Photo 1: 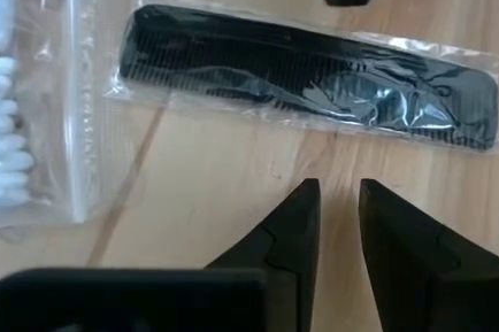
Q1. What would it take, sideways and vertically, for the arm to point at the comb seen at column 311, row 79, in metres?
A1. Left: 0.009 meters / up: 0.028 meters

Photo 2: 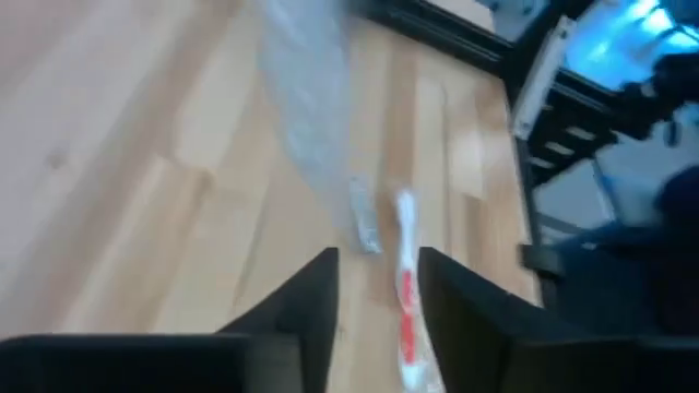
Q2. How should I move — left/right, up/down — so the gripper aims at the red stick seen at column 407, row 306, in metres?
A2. Right: 0.034 meters / down: 0.125 meters

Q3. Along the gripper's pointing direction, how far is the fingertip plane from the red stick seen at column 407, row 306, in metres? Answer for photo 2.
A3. Roughly 0.146 meters

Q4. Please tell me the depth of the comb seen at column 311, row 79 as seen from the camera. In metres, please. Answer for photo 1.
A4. Roughly 0.123 meters

